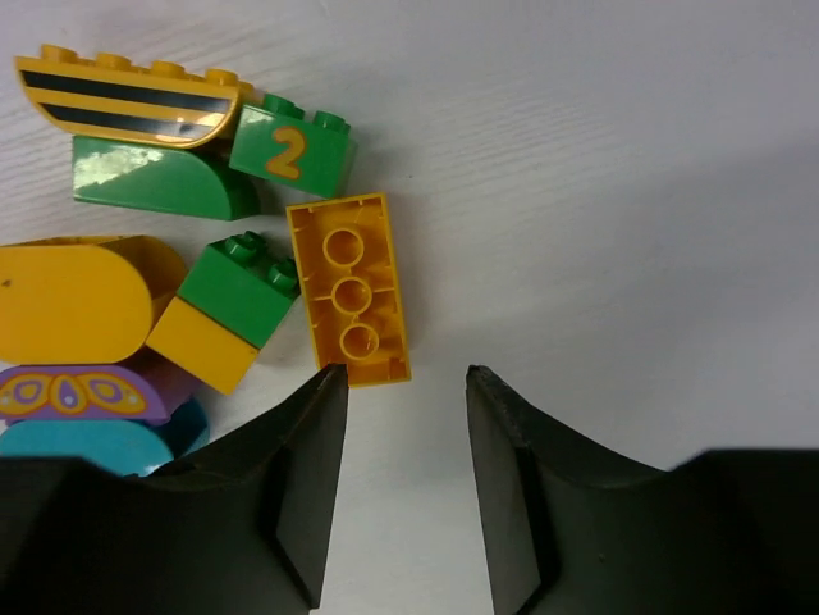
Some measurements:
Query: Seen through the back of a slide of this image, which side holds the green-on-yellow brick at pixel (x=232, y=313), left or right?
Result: right
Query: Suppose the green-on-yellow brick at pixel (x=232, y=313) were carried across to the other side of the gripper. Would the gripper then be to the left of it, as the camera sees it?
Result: yes
